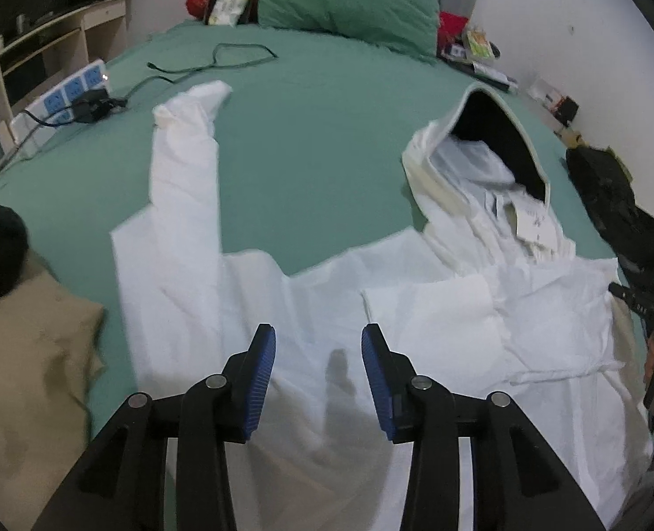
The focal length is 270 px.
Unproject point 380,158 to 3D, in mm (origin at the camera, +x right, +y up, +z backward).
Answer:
(56, 111, -264)

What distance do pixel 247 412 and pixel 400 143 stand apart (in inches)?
12.29

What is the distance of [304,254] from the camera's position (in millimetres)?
182

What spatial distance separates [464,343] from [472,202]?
0.13 metres

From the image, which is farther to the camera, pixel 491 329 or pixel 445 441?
pixel 491 329

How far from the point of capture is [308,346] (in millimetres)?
140

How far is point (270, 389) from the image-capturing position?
0.13m

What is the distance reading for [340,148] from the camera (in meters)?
0.26

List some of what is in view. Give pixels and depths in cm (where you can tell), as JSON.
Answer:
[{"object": "tan garment", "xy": [25, 368]}, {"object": "thin cable", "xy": [232, 56]}, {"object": "pillow", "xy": [348, 3]}, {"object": "paper tag", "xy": [536, 225], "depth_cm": 23.9}, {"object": "power strip", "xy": [68, 97]}]

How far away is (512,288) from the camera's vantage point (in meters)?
0.19

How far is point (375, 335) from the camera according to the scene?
0.11 metres

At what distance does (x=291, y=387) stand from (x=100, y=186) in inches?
9.36

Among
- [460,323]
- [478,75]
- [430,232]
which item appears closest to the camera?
[460,323]

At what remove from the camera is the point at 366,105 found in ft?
1.10

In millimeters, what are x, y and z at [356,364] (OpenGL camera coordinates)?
(16, -54, -141)

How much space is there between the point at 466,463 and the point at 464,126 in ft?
1.07

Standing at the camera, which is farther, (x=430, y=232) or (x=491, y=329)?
(x=430, y=232)

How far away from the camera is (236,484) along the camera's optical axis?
9.8 cm
